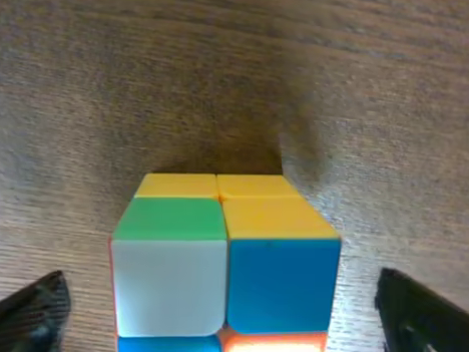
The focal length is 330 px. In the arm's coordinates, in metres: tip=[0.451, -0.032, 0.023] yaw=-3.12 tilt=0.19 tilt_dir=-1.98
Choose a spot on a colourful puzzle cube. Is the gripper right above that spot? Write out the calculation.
Colourful puzzle cube: at (225, 257)
Where the gripper would land: (213, 289)
Error right in the picture: about 0.000 m
Error up in the picture: about 0.022 m
Picture right, in the arm's axes = (cos(yaw), sin(yaw)) = (cos(-3.12), sin(-3.12)) = (-1.000, -0.022)
Picture up, in the arm's axes = (-sin(yaw), cos(yaw)) = (0.022, -1.000)
Move = error right * picture right + error up * picture up = 0.000 * (-1.000, -0.022) + 0.022 * (0.022, -1.000) = (0.000, -0.022) m
Goal = tip + move = (0.451, -0.032) + (0.000, -0.022) = (0.451, -0.054) m
Length of the move = sqrt(0.000^2 + (-0.022)^2) = 0.022 m
Lined up (within 0.02 m)? 0.022 >= 0.02, so no
